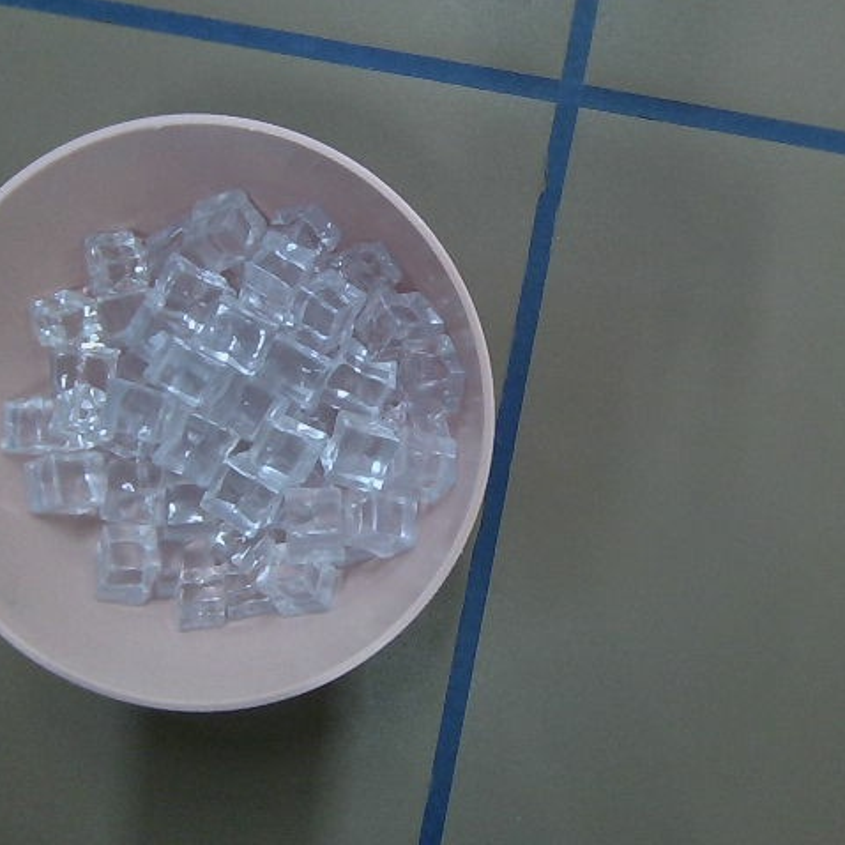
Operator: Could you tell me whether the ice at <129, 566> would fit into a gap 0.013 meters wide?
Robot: No
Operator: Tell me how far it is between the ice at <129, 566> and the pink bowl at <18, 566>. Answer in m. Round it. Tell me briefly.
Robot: It's about 0.04 meters.
